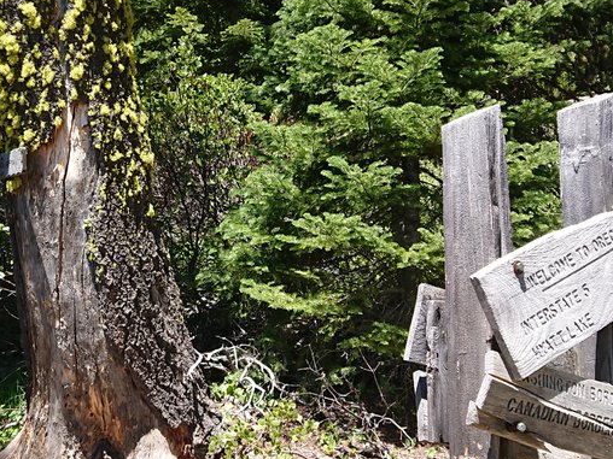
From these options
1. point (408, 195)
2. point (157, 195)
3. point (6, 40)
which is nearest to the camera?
point (6, 40)

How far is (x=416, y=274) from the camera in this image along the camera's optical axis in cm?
574

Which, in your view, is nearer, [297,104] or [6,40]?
[6,40]

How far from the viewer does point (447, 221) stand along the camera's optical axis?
2679 millimetres

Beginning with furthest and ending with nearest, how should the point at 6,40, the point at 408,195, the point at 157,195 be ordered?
the point at 157,195 → the point at 408,195 → the point at 6,40

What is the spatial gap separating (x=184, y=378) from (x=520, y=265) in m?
3.61

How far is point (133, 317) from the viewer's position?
4.92 meters

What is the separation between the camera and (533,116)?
20.0ft

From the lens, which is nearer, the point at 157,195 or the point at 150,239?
the point at 150,239

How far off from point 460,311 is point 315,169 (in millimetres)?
3277

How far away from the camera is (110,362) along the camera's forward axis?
16.0 ft

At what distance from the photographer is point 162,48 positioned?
10168 mm

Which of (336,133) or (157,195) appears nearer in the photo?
(336,133)

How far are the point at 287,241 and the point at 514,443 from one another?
3.07 meters

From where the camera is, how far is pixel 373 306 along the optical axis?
5686mm

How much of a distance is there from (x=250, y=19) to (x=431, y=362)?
938cm

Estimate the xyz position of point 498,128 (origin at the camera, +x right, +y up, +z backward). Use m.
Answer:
(0.65, 0.35, -2.58)

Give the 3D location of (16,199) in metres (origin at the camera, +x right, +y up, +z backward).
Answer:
(-2.03, 0.21, -4.84)

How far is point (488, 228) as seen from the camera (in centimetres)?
256

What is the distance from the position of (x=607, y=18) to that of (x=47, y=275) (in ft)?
22.5

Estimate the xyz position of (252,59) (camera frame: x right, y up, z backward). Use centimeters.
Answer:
(-74, 231, -968)

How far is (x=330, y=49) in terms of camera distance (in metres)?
5.58

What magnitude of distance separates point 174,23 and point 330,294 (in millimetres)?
6309
